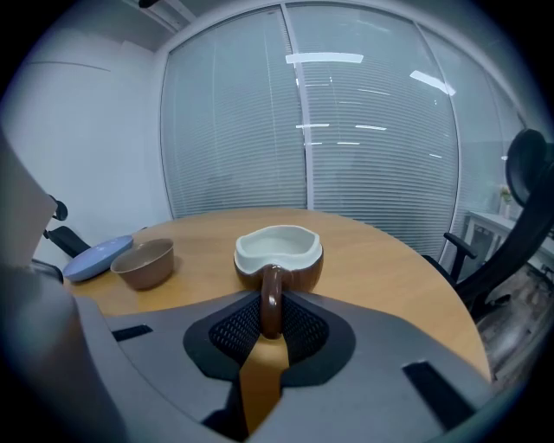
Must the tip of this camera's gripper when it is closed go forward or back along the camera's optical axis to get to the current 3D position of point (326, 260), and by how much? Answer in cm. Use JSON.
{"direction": "forward", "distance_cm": 8.9}

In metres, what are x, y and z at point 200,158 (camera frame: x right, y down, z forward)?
(-0.477, -0.412, 0.701)

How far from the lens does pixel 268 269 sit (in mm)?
109

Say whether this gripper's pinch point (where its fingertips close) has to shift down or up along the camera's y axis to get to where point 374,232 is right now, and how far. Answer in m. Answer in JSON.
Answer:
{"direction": "up", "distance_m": 0.033}

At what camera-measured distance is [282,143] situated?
1.967 feet

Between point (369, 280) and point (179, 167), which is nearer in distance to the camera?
point (369, 280)

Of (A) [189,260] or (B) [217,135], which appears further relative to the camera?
(B) [217,135]

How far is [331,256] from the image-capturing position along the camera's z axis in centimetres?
20.6

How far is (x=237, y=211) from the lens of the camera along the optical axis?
597 mm

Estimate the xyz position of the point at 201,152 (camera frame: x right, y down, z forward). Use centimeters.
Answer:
(-46.7, -44.6, 68.7)

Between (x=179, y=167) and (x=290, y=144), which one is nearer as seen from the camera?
(x=290, y=144)

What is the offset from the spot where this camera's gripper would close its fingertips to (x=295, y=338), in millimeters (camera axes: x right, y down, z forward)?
(20, 27, -34)

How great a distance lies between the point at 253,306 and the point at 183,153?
40.10 inches

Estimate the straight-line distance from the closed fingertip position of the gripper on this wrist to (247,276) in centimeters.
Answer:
2.4

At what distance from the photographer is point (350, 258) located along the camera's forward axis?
19.4 cm

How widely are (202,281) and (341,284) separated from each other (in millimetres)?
187

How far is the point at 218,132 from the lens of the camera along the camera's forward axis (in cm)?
63.0

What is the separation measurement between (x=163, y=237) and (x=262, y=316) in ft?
1.379

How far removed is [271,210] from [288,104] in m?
0.555

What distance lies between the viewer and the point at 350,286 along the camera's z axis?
5.45 inches

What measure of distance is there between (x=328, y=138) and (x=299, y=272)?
66.7cm

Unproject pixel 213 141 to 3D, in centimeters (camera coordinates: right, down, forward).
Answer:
(-37.3, -49.1, 65.2)

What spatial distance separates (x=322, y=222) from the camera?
37.3cm

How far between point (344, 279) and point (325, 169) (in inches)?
22.86

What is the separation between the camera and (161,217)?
886 millimetres

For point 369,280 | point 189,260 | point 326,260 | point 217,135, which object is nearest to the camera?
point 369,280

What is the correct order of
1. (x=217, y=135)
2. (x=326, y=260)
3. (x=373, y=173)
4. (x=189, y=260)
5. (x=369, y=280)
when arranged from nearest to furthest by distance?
(x=369, y=280) → (x=326, y=260) → (x=189, y=260) → (x=373, y=173) → (x=217, y=135)
